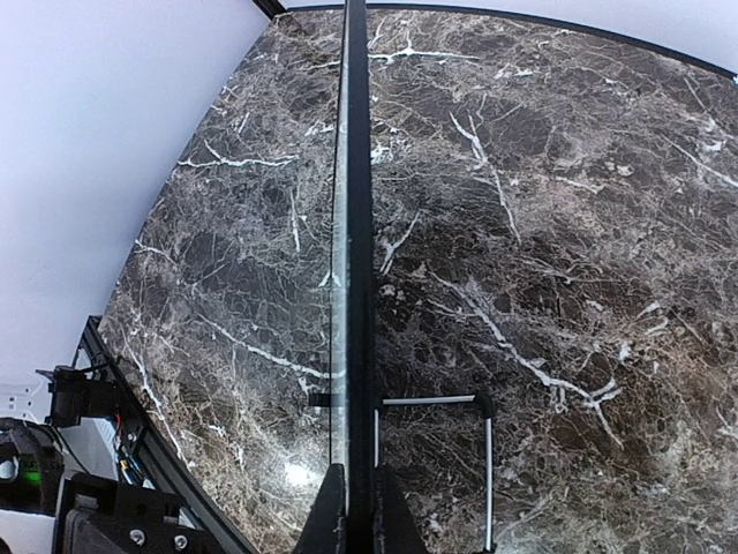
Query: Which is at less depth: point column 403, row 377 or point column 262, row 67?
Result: point column 403, row 377
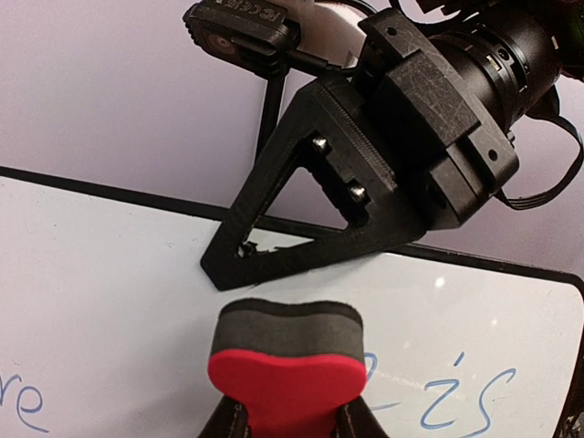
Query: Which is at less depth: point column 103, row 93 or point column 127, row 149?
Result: point column 103, row 93
